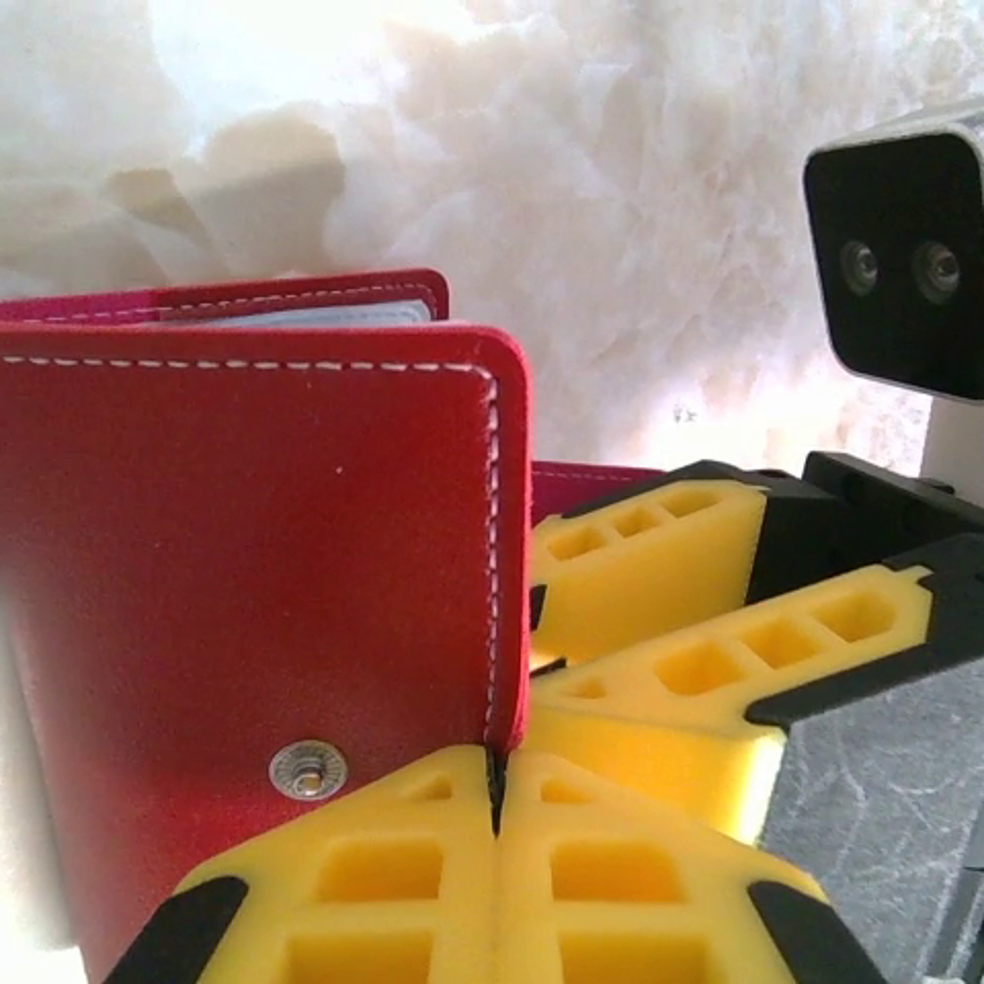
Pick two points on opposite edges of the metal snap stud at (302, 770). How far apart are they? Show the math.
True size ≈ 1.0 cm
Endpoints: (269, 770), (347, 770)
Size in the image = 347 - 269 = 78 px
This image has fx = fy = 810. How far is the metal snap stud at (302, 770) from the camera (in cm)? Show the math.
Depth = focal length × true size / size in the image = 810 × 1.0 / 78 = 10.4 cm
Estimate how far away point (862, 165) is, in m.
0.128
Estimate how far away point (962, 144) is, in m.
0.110
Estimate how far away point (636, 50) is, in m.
0.189
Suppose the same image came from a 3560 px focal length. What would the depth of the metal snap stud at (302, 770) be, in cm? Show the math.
Depth = focal length × true size / size in the image = 3560 × 1.0 / 78 = 45.6 cm
